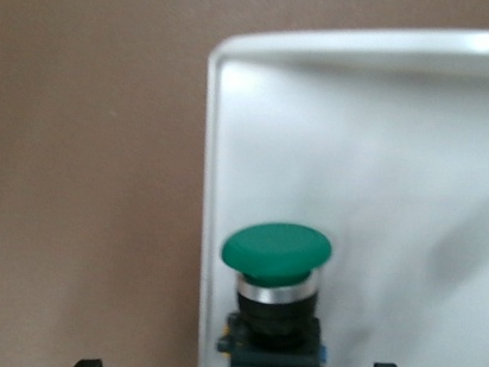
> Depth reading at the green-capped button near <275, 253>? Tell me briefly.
Depth: 17.6 cm.
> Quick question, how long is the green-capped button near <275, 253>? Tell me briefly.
Approximately 4.3 cm.
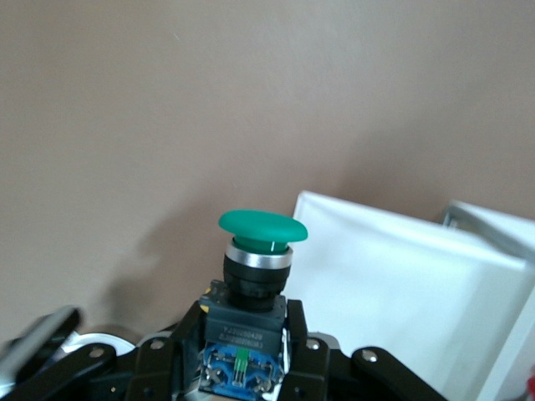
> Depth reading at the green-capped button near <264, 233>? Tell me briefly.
Depth: 13.3 cm.
